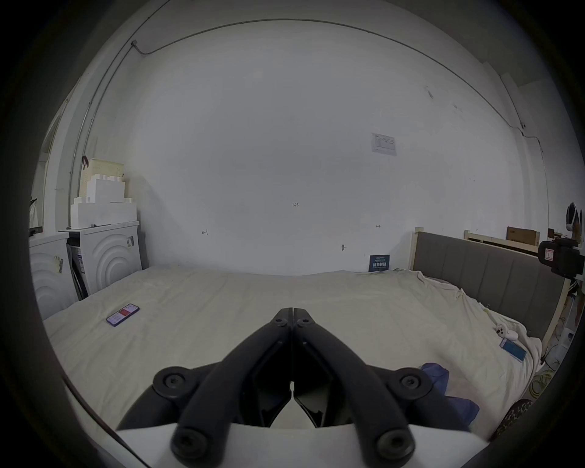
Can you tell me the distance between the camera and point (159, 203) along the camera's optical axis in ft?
3.63

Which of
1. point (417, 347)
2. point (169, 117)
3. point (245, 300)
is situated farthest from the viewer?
point (169, 117)

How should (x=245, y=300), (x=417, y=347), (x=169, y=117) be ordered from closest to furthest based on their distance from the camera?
1. (x=417, y=347)
2. (x=245, y=300)
3. (x=169, y=117)

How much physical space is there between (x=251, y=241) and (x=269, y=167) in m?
0.52

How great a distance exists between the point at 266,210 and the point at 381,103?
1.33 metres

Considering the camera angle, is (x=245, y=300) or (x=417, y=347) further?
(x=245, y=300)

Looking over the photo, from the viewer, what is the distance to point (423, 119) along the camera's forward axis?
1.07 metres

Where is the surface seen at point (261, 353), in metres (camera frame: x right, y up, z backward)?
(-0.014, -0.052, -0.063)

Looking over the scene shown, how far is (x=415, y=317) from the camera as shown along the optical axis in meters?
0.54

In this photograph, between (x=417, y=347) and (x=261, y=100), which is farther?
(x=261, y=100)

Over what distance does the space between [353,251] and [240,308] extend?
0.87 meters

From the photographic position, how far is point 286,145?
1087 millimetres

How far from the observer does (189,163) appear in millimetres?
1075

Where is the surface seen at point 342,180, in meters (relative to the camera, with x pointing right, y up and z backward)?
(0.344, 0.375, -1.132)

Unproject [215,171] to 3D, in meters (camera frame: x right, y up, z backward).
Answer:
(-0.548, 0.449, -1.093)

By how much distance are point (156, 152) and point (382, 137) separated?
184.9 cm

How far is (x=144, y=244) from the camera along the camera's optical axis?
3.733ft

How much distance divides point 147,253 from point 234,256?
0.86m

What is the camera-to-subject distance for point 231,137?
3.488 feet

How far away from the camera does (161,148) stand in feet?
3.42

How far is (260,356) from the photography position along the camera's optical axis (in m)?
0.06

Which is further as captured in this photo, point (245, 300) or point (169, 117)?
point (169, 117)

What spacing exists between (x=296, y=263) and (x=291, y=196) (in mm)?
456
